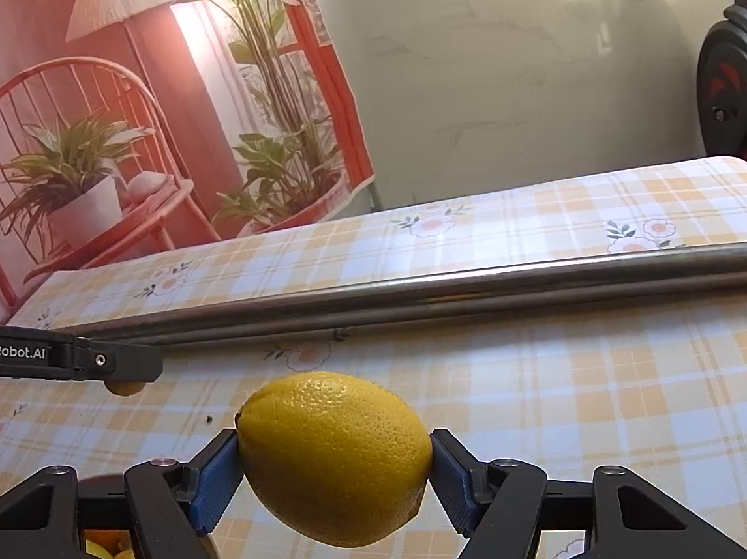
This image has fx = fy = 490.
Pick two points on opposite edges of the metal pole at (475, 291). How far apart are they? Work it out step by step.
Actual size: about 2.7 cm
Edge pixels: (474, 270), (478, 314)
Apparent size = sqrt((478 - 474)^2 + (314 - 270)^2) = 44 px
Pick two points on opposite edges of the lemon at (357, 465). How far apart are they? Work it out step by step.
Actual size: about 5.0 cm
Edge pixels: (237, 430), (425, 485)
Apparent size = sqrt((425 - 237)^2 + (485 - 430)^2) = 196 px
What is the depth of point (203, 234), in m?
0.963
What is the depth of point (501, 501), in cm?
8.0
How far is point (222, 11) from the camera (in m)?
0.838
